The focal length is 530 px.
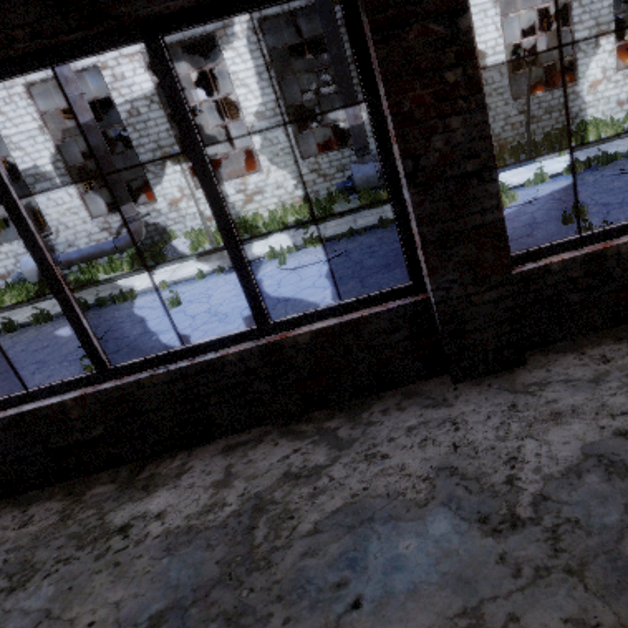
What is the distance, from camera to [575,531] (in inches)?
94.8

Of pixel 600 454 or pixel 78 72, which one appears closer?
pixel 600 454

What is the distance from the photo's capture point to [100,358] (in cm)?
438

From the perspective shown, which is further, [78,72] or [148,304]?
[78,72]

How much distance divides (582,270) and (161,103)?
21373mm

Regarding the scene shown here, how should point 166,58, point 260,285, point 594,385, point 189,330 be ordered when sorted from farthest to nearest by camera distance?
point 260,285, point 189,330, point 166,58, point 594,385

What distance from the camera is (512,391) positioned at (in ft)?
12.1

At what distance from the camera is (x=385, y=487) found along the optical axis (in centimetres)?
321

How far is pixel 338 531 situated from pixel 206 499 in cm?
115

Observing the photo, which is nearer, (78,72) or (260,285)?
(260,285)

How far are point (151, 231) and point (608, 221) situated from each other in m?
18.8

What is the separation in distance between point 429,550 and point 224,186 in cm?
2181

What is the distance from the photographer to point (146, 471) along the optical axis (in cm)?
438

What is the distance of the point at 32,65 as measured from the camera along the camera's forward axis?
3.70m

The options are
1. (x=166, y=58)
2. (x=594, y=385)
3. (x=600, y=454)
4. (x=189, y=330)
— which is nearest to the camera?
(x=600, y=454)

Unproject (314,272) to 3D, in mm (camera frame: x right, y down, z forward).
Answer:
(108, -960, 13035)

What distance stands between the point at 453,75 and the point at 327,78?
61.8 m

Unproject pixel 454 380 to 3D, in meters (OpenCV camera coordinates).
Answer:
(1.12, 0.53, 4.01)

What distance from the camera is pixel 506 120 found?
70.9 feet

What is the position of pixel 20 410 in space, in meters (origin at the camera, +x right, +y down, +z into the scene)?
(-2.20, 0.76, 4.46)

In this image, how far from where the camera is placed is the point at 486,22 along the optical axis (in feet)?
67.2

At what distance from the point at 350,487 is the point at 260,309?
1.57 metres

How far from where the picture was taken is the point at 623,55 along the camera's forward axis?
23.2 meters
